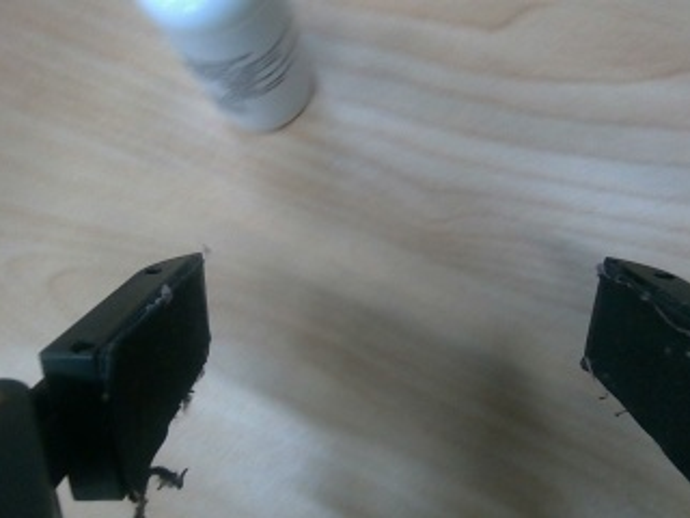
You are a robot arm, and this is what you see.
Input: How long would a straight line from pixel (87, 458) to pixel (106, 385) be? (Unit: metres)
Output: 0.012m
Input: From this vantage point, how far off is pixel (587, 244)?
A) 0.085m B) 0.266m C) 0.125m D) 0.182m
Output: C) 0.125m
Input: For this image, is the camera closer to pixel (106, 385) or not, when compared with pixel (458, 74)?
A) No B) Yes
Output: B) Yes
